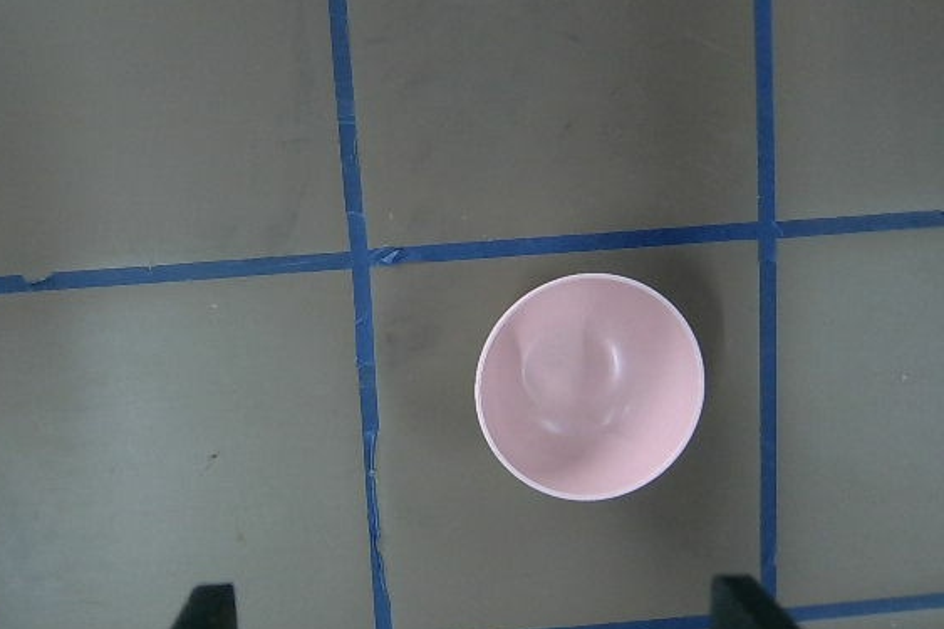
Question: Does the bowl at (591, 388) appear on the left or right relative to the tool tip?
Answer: From what I can see, right.

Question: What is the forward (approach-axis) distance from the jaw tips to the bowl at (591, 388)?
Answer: 0.287 metres from the fingertips.

